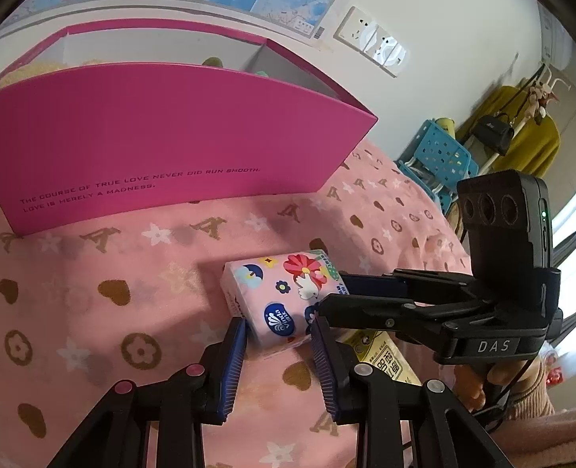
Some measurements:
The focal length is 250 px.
Check: the pink box at pixel column 160, row 140 nearer than 9 inches to camera? Reply YES or NO.
YES
Camera-to-pink blanket at pixel column 80, row 300 range, in inches? Answer in a sentence.
It's 3.7 inches away.
Measured from the camera, is point column 436, row 242 farther than point column 292, row 170? Reply YES or NO.
YES
Report the depth value at the floral tissue pack at pixel column 279, row 300. In inches, please. Tell me briefly.
About 4.9 inches from the camera.
Depth reading at point column 218, row 322, in inches? Answer in a sentence.
Its depth is about 5.1 inches.
Work out how far point column 173, row 193 is from the camera's viewpoint. In inches, please. Tell me briefly.
Roughly 6.2 inches from the viewpoint.
please estimate depth for point column 377, row 320
In inches, please. Tell me briefly.
Depth: 4.5 inches.
